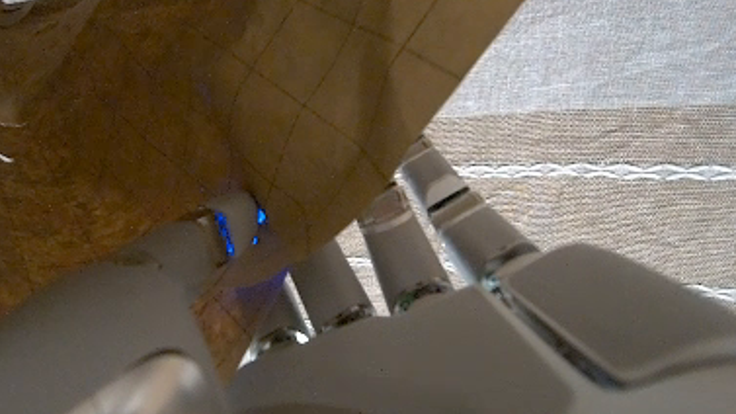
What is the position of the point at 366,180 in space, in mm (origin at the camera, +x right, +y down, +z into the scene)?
(-1, -7, 122)

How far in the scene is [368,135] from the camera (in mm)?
123

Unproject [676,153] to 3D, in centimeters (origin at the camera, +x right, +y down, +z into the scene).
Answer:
(25.8, -4.2, 42.5)

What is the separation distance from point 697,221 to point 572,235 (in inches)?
3.71

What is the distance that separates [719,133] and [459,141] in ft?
0.657

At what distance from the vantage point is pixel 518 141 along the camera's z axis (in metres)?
0.454

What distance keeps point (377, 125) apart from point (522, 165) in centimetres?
37.0

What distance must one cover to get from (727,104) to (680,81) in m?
0.037

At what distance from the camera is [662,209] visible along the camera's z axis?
0.444m

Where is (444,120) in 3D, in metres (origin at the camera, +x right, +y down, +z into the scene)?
(0.073, -0.082, 0.463)

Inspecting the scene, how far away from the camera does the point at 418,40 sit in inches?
4.69

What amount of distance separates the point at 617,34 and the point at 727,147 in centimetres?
12.3

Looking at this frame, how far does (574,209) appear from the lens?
46.4cm

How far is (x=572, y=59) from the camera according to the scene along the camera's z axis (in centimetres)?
41.7

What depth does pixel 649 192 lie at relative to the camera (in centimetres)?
44.2

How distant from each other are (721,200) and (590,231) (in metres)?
0.097

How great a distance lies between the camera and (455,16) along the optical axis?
0.117m

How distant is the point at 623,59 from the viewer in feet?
1.340
